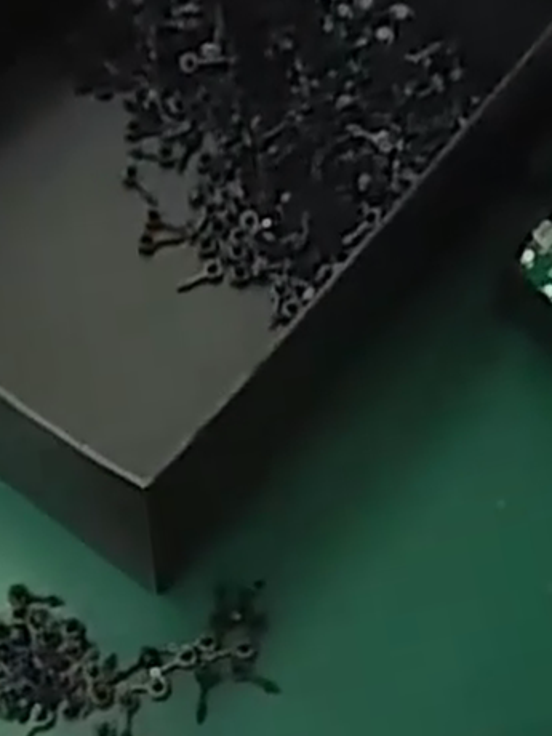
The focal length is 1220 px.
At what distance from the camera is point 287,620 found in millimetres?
387

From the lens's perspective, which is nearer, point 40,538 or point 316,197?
point 40,538

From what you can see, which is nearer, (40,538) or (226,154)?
(40,538)

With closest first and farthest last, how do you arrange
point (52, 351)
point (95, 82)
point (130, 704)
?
1. point (130, 704)
2. point (52, 351)
3. point (95, 82)

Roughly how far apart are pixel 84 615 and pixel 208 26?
22.8 centimetres

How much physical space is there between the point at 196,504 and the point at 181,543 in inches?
0.53

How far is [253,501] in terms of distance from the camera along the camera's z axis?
40.0 cm

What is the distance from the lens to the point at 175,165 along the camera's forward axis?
0.460 metres

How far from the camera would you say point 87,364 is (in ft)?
1.400

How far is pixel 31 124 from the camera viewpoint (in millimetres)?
466

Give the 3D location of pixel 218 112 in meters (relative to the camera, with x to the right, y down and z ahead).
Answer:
(-0.021, -0.093, 0.465)

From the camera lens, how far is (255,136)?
0.460m

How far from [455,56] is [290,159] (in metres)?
0.068

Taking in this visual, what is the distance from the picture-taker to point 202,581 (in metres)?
0.390

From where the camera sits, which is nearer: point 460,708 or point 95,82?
point 460,708

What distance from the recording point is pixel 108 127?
466 millimetres

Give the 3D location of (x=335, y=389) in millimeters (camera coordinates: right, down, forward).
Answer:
(20, 8, 416)

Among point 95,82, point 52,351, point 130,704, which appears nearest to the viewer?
point 130,704

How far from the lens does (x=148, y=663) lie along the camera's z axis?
0.376 meters

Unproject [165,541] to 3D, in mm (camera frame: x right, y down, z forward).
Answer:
(-36, 56, 391)

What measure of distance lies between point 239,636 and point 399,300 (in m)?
0.131

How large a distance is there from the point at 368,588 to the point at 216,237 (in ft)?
0.456

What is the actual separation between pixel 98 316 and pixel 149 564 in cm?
9.5
